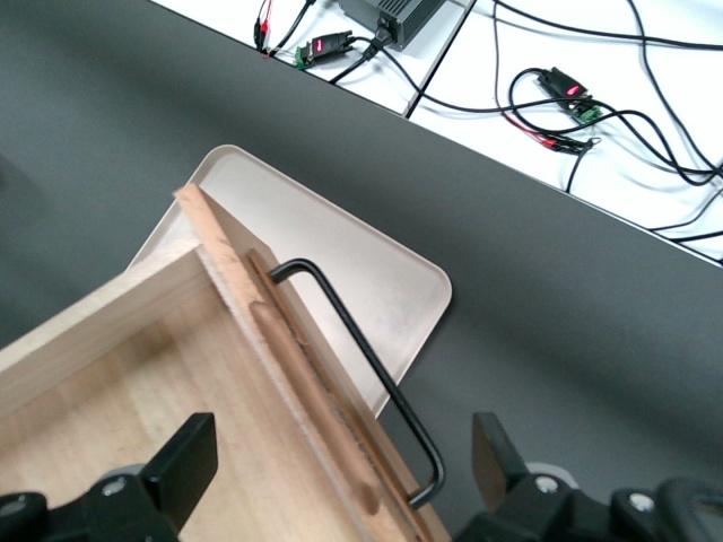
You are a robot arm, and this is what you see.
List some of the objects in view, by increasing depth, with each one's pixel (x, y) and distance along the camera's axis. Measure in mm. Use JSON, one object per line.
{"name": "wooden drawer", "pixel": [66, 427], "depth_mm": 257}
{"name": "beige plastic tray", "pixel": [395, 296], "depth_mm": 533}
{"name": "black power adapter", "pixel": [576, 102], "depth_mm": 545}
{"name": "black power adapter", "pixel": [324, 47], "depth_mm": 596}

